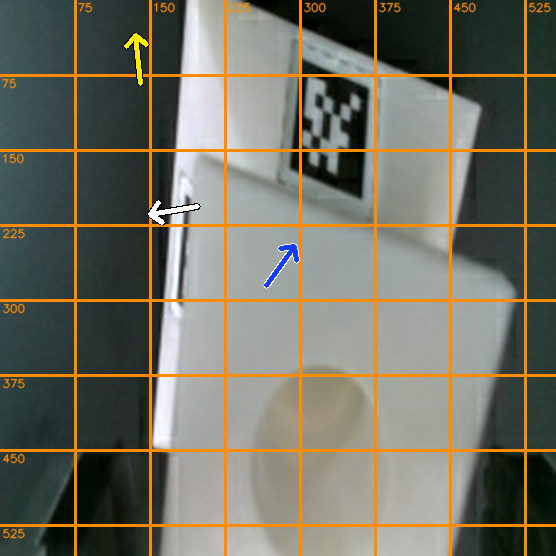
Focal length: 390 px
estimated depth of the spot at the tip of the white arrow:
13 cm
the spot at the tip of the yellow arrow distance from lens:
12 cm
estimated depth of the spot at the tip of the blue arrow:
7 cm
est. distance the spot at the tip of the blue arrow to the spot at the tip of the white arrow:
8 cm
